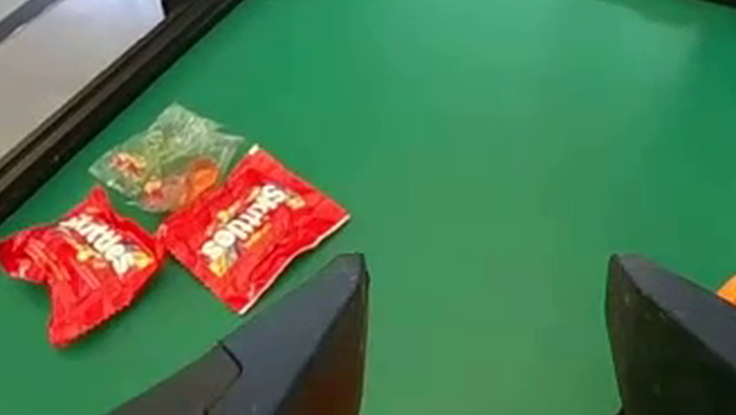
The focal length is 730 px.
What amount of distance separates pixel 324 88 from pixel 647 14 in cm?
25.6

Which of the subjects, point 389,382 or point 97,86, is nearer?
point 389,382

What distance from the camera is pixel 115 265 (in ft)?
1.231

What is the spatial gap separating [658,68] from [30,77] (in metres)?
1.702

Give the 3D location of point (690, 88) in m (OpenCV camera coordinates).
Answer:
(0.220, -0.081, 0.481)

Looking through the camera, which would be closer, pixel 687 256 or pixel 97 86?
pixel 687 256

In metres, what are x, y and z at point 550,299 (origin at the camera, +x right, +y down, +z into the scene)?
(0.095, 0.047, 0.377)

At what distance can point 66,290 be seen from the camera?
366mm

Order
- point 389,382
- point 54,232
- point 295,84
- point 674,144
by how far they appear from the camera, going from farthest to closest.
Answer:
point 295,84
point 674,144
point 54,232
point 389,382

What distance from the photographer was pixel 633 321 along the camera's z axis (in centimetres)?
9.2

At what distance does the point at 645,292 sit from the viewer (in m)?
0.088

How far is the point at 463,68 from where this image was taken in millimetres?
496

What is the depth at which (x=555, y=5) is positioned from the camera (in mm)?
543

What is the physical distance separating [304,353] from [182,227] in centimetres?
34.2

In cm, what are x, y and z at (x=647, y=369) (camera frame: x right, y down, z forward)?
(3.4, 2.0, 8.9)

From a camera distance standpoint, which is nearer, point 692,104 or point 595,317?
point 595,317

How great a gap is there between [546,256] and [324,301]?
32.3cm

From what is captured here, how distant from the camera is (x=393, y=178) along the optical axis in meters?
0.432

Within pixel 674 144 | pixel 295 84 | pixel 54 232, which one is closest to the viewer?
pixel 54 232

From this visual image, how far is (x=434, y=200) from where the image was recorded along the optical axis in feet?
1.377

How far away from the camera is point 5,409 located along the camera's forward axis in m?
0.344

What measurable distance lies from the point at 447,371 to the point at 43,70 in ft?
5.772

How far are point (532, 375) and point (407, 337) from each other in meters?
0.063
